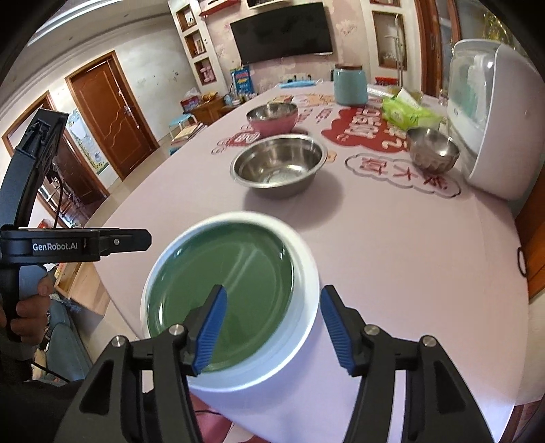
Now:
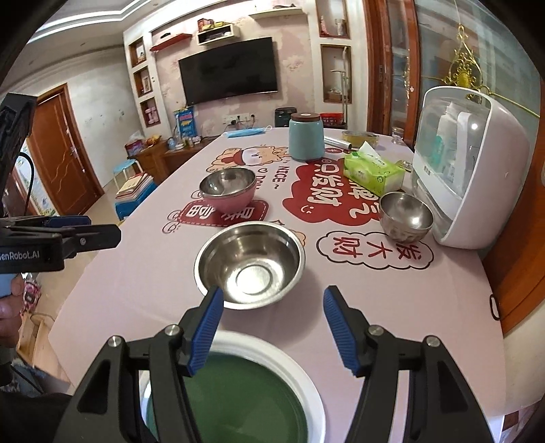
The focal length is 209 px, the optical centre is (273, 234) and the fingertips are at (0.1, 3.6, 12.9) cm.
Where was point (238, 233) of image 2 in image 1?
[273, 144]
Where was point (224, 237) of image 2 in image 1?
[262, 147]
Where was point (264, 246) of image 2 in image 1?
[295, 154]
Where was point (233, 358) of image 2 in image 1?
[251, 228]
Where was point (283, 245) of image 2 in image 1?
[308, 152]
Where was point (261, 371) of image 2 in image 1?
[273, 242]
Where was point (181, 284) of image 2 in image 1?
[221, 185]
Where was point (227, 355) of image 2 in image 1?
[247, 224]
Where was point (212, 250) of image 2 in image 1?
[251, 154]
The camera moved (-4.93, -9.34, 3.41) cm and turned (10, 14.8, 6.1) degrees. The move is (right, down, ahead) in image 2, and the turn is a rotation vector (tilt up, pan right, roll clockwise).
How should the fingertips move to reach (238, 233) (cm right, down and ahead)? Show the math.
Match in image 1: (273, 144)
Lens distortion: too large to triangulate
Depth ≈ 32.7 cm
Right of the camera = (x - centre x) * depth / focal length = (238 - 273) * 32.7 / 209 = -5.5 cm
Down from the camera = (y - centre y) * depth / focal length = (233 - 234) * 32.7 / 209 = -0.2 cm
From the fingertips = (right, down, depth) - fingertips = (-5.5, -0.2, 32.7) - (0.1, 3.6, 12.9) = (-5.6, -3.8, 19.8) cm
Is that point where the fingertips would close? no
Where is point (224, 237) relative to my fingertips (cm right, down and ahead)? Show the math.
Match in image 1: (262, 147)
Lens distortion: too large to triangulate
Depth ≈ 31.9 cm
Right of the camera = (x - centre x) * depth / focal length = (224 - 273) * 31.9 / 209 = -7.5 cm
Down from the camera = (y - centre y) * depth / focal length = (237 - 234) * 31.9 / 209 = 0.5 cm
From the fingertips = (right, down, depth) - fingertips = (-7.5, 0.5, 31.9) - (0.1, 3.6, 12.9) = (-7.6, -3.1, 19.0) cm
Is that point where the fingertips would close? no
